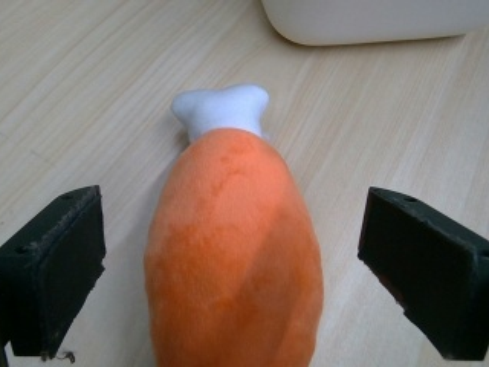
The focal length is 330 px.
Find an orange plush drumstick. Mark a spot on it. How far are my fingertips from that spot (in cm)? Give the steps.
Where the fingertips would meet: pixel (231, 205), depth ≈ 11.4 cm
Orange plush drumstick: pixel (234, 251), depth ≈ 12.4 cm
Ahead = object depth - fingertip depth = 12.4 - 11.4 = 1.0 cm
Right of the fingertips ≈ 0.2 cm
Down from the fingertips ≈ 1.8 cm
Total distance = sqrt(ahead^2 + right^2 + down^2) = sqrt(1.0^2 + 0.2^2 + 1.8^2) = 2.1 cm
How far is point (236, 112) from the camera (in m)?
0.172
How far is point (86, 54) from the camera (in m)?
0.227
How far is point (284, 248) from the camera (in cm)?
12.8
